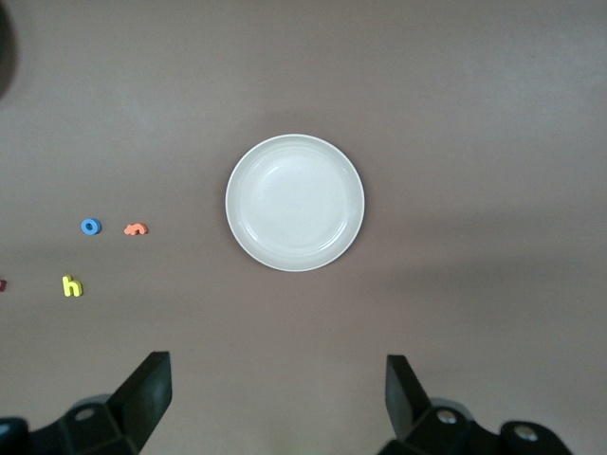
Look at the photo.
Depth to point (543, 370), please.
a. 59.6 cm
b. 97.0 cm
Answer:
a. 59.6 cm
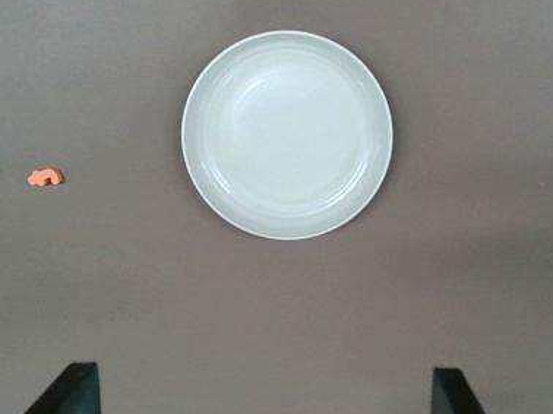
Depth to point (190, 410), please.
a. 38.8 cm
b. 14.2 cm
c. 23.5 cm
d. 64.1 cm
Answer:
d. 64.1 cm
